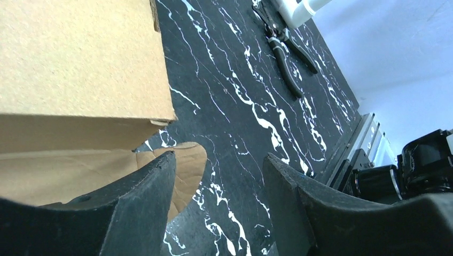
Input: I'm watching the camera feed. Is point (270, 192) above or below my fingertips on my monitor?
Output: below
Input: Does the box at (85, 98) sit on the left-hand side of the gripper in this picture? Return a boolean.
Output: true
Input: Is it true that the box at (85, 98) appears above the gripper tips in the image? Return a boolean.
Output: true
